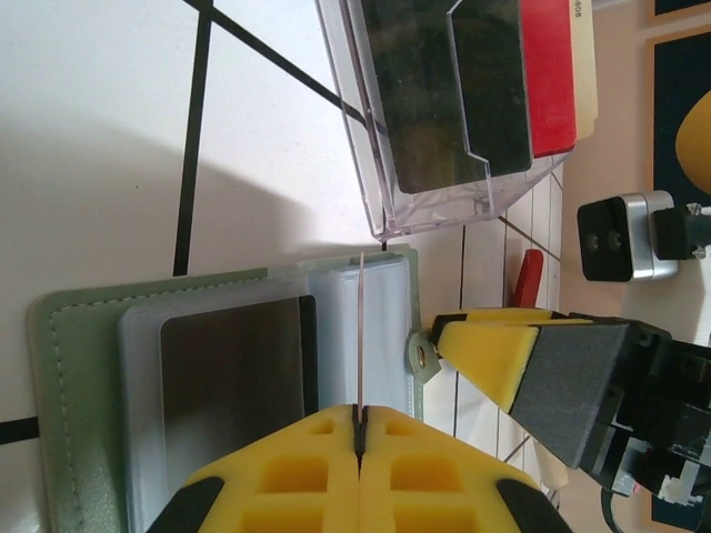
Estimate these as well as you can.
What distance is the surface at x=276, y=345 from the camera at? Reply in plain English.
From the lens, the surface at x=276, y=345 is about 12.8 cm away.
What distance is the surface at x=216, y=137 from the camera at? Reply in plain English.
From the lens, the surface at x=216, y=137 is about 11.6 cm away.
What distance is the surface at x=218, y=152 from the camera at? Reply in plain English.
From the lens, the surface at x=218, y=152 is about 11.6 cm away.
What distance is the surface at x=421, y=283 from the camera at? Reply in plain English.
From the lens, the surface at x=421, y=283 is about 22.4 cm away.
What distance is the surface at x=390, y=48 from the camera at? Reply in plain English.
From the lens, the surface at x=390, y=48 is about 16.2 cm away.
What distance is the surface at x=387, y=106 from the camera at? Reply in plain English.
From the lens, the surface at x=387, y=106 is about 17.4 cm away.
